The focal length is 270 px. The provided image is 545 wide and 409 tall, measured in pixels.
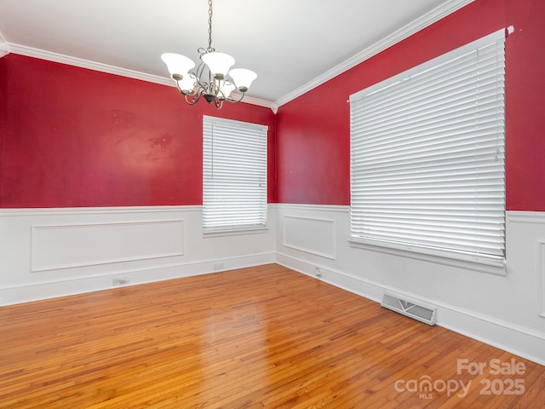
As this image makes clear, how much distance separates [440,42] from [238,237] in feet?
11.9

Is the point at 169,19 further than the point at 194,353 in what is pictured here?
Yes

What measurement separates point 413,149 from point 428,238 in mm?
900

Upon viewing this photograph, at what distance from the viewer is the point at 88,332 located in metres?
2.39

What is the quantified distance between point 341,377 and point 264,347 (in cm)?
64

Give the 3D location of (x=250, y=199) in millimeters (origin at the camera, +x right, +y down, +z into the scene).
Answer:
(-384, -83, 4703)

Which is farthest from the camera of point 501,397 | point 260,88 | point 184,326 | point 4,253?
point 260,88

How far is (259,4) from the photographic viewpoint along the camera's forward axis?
2.36 meters

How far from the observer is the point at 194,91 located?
7.97 ft

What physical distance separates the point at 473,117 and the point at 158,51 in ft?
10.9

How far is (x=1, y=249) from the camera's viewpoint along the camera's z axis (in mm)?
2969

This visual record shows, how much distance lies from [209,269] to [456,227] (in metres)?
3.34

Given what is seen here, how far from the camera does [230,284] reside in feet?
12.2

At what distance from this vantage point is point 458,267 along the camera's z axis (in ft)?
7.79

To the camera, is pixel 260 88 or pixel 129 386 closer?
pixel 129 386

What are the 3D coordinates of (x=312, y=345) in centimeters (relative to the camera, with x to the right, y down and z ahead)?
(32, 115, 216)

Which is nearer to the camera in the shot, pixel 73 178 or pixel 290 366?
pixel 290 366

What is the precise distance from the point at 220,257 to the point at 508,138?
3.79m

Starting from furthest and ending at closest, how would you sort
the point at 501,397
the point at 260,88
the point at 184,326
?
the point at 260,88, the point at 184,326, the point at 501,397

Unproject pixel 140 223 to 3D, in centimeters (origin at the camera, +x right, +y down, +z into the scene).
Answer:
(-185, 27, 374)

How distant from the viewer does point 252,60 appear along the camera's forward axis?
334 centimetres

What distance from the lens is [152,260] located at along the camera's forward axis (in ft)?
12.5

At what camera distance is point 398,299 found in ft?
9.23
